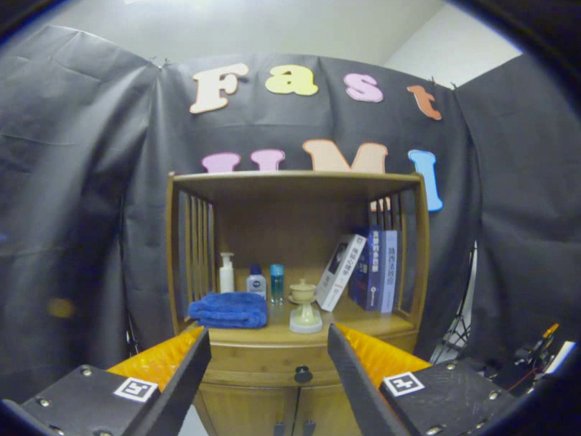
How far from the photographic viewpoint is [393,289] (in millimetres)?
561

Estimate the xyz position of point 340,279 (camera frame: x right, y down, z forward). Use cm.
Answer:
(14.0, 19.0, 61.2)

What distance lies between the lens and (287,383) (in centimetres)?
38.7

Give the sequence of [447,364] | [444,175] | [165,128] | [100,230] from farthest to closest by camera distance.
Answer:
[444,175] > [165,128] > [100,230] > [447,364]

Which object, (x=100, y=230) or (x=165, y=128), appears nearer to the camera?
(x=100, y=230)

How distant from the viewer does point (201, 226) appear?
2.054 ft

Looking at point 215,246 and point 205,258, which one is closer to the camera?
point 205,258

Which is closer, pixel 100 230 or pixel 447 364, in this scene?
pixel 447 364

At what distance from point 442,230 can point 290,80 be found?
102.4 centimetres

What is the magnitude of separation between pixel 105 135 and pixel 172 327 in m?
0.867

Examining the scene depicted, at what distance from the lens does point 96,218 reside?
0.589m

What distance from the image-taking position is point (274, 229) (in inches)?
31.34

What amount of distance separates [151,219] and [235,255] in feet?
1.169

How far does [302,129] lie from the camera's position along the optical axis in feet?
2.917

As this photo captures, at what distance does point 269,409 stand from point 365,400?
0.555 m

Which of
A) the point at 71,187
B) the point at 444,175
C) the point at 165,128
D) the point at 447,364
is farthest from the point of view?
the point at 444,175

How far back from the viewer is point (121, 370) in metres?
0.062

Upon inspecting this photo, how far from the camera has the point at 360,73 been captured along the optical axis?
965 mm

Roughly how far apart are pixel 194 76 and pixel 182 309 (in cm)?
114.5

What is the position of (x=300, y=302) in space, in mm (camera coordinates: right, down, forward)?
(34, 286, 662)

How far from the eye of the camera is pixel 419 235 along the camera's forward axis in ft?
1.539

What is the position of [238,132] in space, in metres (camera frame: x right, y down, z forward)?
(-0.199, -0.396, 0.867)

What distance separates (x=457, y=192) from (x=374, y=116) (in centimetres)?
55.1
